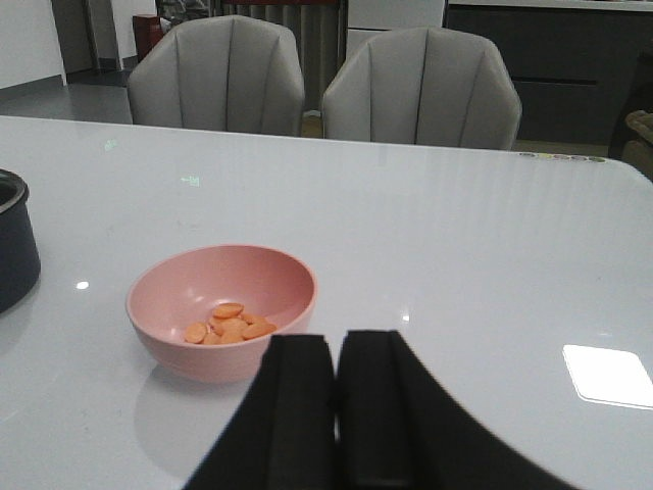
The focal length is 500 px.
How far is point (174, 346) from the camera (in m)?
0.319
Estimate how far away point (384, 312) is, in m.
0.435
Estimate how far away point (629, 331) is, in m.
0.425
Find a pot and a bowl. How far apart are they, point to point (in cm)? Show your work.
Pot: pixel (18, 255), depth ≈ 42.4 cm
Bowl: pixel (176, 295), depth ≈ 39.8 cm
Gap across the image ≈ 14.3 cm
Depth gap = 42.4 - 39.8 = 2.6 cm
Distance = √(gap across the image² + depth gap²) = √(14.3² + 2.6²) = 14.5 cm
